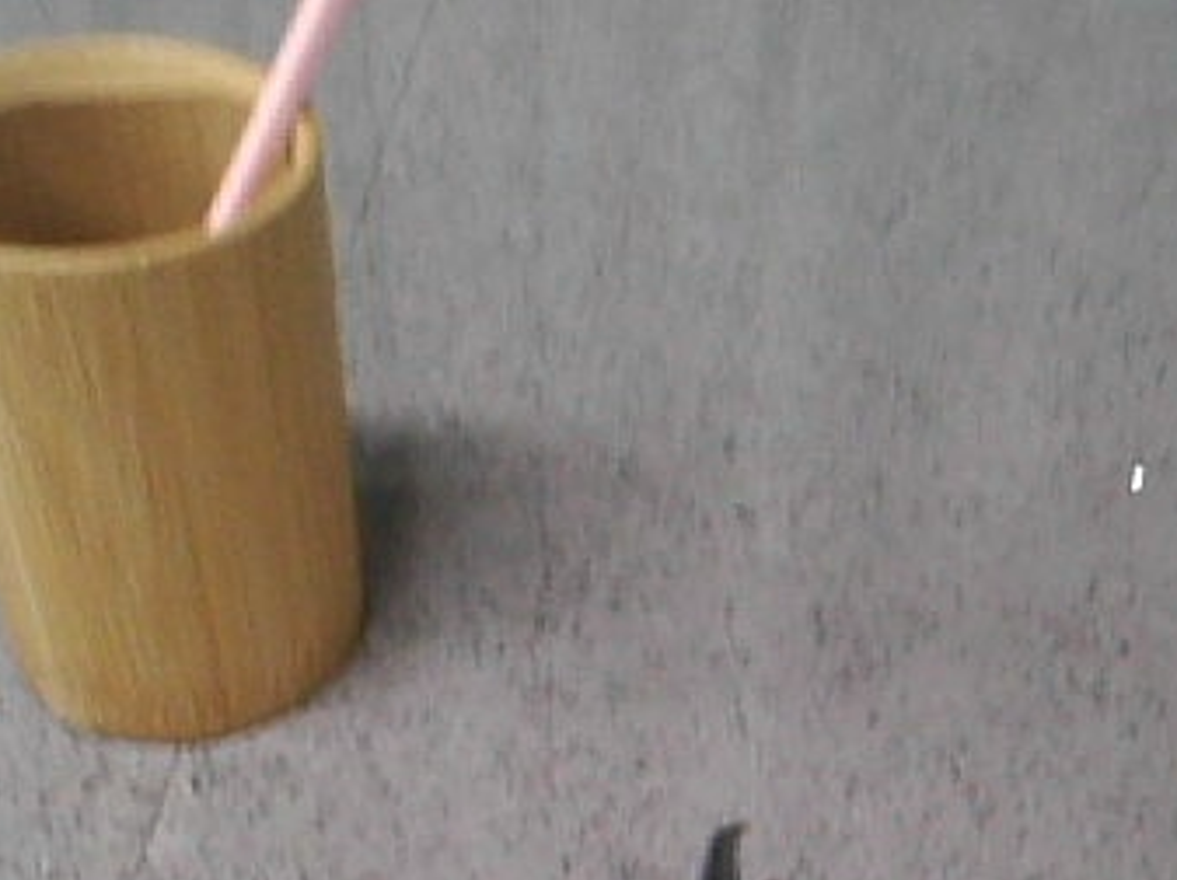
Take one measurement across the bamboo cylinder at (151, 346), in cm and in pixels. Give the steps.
Physical span ≈ 14.5 cm
Edges: (55, 44), (268, 713)
Span in pixels = √((268 − 55)² + (713 − 44)²) = 702 px
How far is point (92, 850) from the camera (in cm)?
36.3
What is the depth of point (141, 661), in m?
0.362
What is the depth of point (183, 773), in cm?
37.8
